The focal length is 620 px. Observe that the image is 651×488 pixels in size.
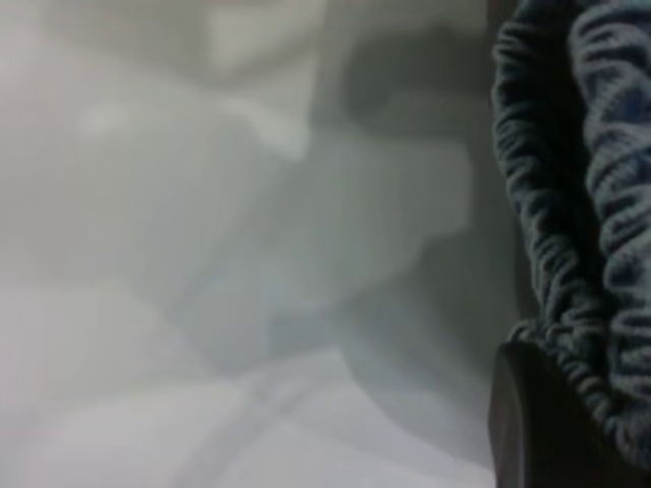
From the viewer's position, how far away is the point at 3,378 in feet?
0.495
